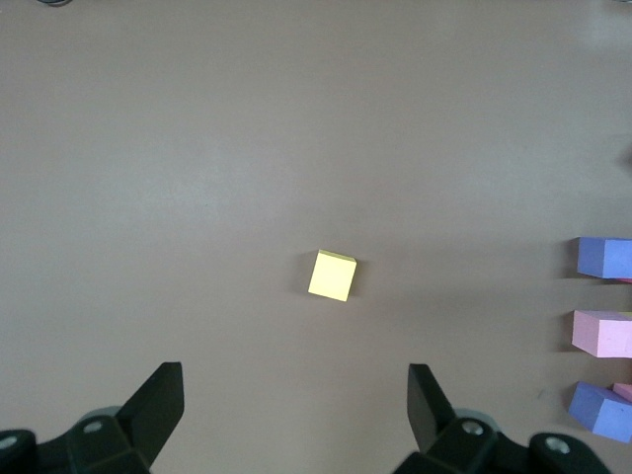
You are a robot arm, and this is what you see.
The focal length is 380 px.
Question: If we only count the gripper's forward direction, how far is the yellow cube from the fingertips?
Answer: 41.9 centimeters

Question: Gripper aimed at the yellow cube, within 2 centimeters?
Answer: no

